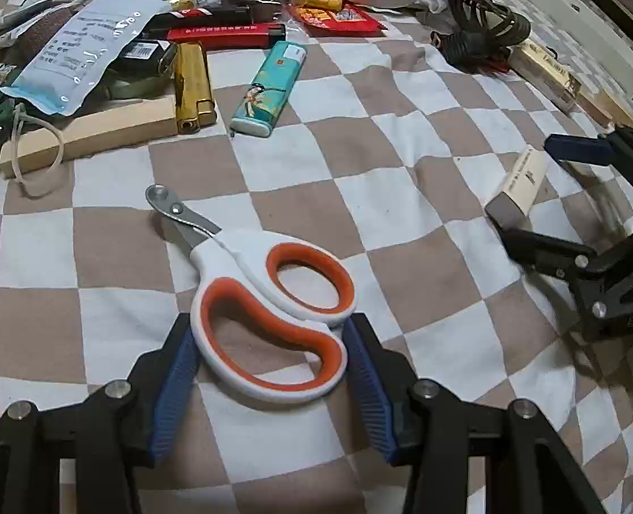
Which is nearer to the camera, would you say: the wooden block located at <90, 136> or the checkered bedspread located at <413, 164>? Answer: wooden block
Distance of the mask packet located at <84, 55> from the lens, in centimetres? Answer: 13.3
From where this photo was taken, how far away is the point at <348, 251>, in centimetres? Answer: 14.2
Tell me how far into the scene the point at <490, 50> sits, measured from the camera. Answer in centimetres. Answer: 22.3
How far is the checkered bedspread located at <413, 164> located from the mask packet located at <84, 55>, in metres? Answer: 0.188
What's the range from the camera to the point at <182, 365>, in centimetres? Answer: 9.1
